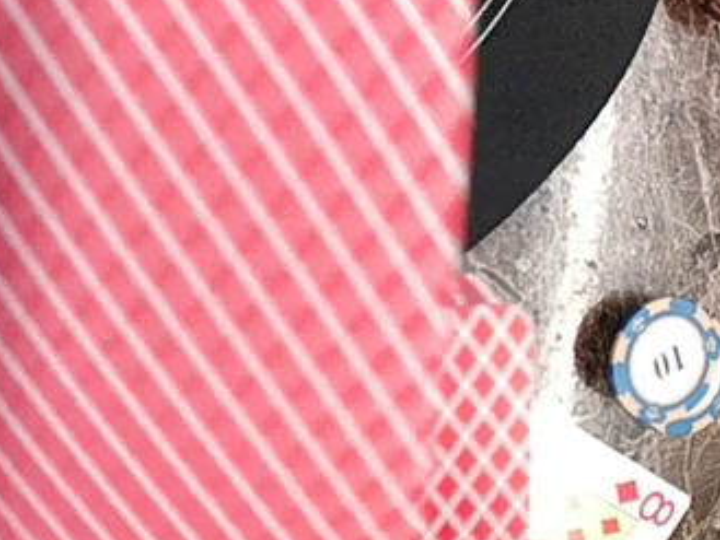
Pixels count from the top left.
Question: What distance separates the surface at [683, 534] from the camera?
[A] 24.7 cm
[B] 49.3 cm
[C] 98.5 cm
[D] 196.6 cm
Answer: A

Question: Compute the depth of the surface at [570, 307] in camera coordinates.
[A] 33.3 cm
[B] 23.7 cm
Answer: B

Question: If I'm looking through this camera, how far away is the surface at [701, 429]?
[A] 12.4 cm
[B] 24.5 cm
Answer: B

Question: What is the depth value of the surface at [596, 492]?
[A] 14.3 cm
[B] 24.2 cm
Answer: B

